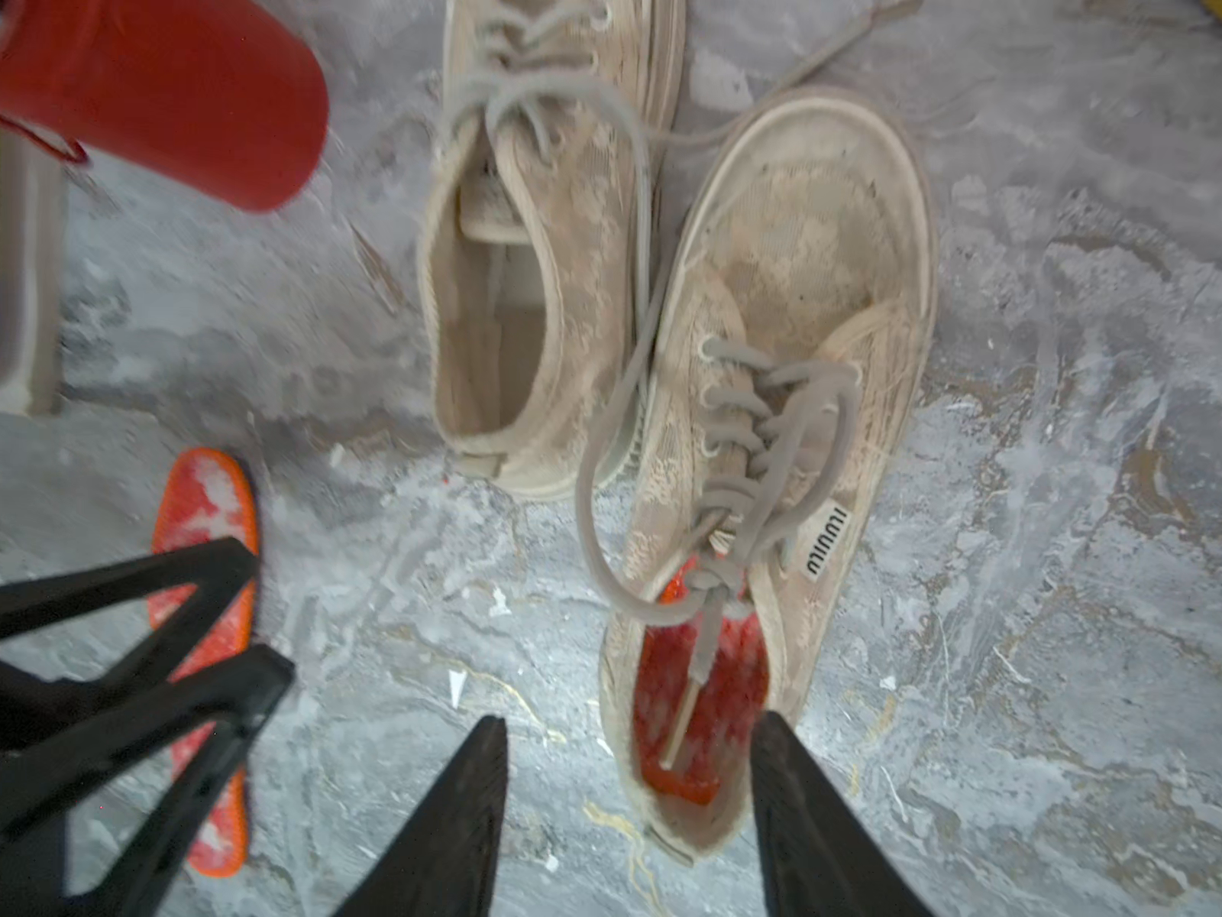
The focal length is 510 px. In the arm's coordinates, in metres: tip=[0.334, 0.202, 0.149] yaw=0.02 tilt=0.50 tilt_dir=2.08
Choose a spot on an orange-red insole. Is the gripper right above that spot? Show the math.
Orange-red insole: at (714, 690)
Going straight down, the gripper lands at: (688, 625)
Offset right in the picture ≈ 0.007 m
Offset up in the picture ≈ -0.023 m
Picture right, in the arm's axes = (cos(yaw), sin(yaw)) = (cos(0.02), sin(0.02)) = (1.000, 0.020)
Picture up, in the arm's axes = (-sin(yaw), cos(yaw)) = (-0.020, 1.000)
Move = offset right × picture right + offset up × picture up = 0.007 × (1.000, 0.020) + (-0.023) × (-0.020, 1.000) = (0.007, -0.023) m
Goal = tip + move = (0.334, 0.202) + (0.007, -0.023) = (0.341, 0.179) m
Length of the move = √(0.007² + (-0.023)²) = 0.024 m
Lined up (within 0.02 m)? 0.024 ≥ 0.02, so no
